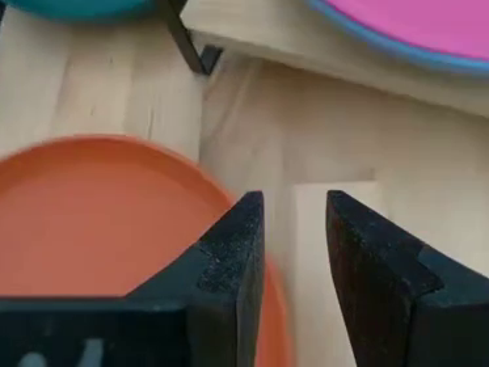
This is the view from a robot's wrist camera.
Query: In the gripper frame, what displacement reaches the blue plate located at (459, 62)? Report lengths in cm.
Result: right by 5.8 cm, up by 2.7 cm and forward by 5.0 cm
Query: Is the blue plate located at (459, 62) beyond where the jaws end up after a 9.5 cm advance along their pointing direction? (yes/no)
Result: no
